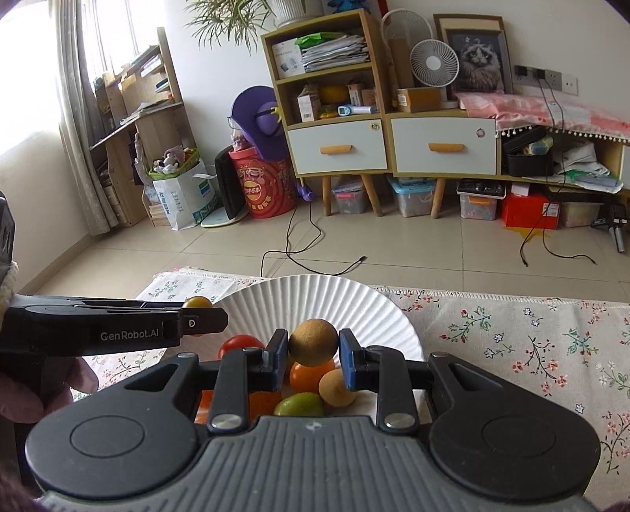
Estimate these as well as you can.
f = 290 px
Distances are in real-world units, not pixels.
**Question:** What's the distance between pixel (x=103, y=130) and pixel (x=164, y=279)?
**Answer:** 217.4 centimeters

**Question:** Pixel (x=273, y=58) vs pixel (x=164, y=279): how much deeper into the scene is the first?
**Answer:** 45.0 centimeters

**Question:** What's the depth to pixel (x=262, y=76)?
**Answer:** 110.9 centimeters

